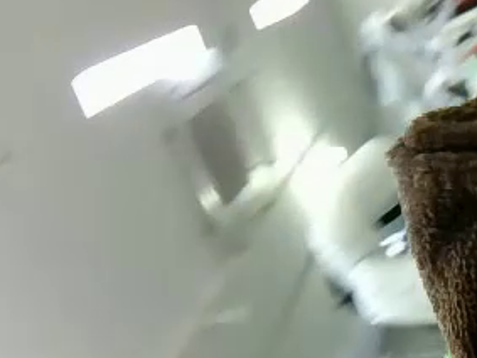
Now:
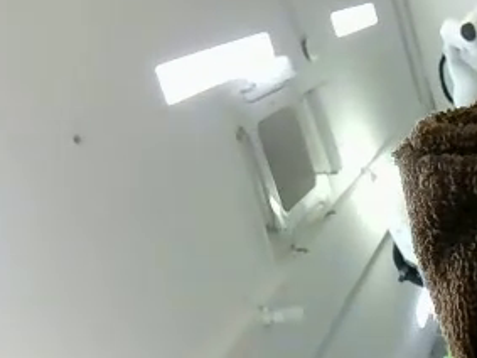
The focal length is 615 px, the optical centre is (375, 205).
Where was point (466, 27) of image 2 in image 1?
[397, 16]
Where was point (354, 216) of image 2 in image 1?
[293, 207]
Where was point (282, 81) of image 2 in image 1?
[211, 75]
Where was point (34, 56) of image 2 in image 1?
out of view
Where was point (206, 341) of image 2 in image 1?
[152, 353]
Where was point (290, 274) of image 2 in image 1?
[232, 273]
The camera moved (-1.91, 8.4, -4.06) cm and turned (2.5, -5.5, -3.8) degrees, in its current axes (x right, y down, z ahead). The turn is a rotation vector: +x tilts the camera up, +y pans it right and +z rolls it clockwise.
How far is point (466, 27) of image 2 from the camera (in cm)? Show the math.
Match in image 1: (397, 16)
Lens distortion: too large to triangulate
Estimated depth: about 196.4 cm
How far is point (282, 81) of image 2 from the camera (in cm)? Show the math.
Match in image 1: (211, 75)
Lens distortion: too large to triangulate
Estimated depth: about 332.6 cm
